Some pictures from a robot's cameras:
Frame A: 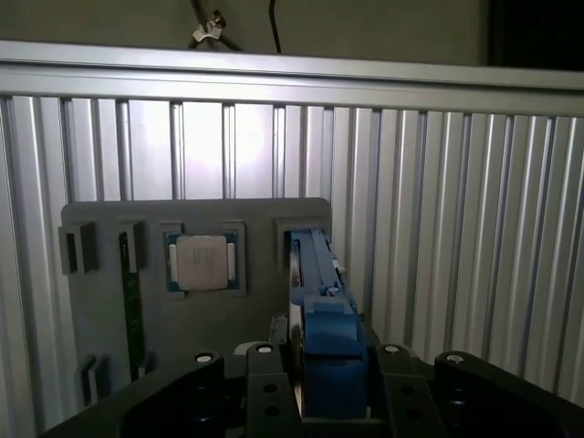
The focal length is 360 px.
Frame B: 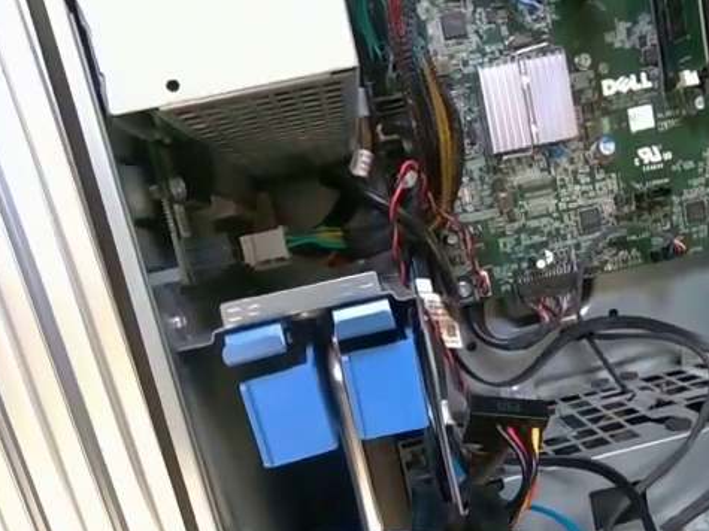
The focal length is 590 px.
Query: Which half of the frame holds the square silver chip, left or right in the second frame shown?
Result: right
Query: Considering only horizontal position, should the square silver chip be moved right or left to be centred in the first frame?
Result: right
